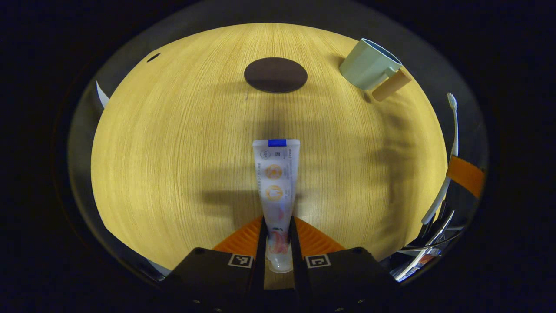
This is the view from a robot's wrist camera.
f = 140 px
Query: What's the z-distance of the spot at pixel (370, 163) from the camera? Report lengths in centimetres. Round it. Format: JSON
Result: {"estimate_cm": 18}
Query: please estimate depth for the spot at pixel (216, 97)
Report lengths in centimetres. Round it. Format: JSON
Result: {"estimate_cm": 18}
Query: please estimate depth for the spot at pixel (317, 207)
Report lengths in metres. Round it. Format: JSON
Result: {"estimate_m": 0.17}
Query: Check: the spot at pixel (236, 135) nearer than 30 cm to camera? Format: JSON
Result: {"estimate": true}
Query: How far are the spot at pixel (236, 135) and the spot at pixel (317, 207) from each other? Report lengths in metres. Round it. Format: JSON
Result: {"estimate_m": 0.15}
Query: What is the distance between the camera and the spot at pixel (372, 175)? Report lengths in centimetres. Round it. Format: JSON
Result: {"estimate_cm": 18}
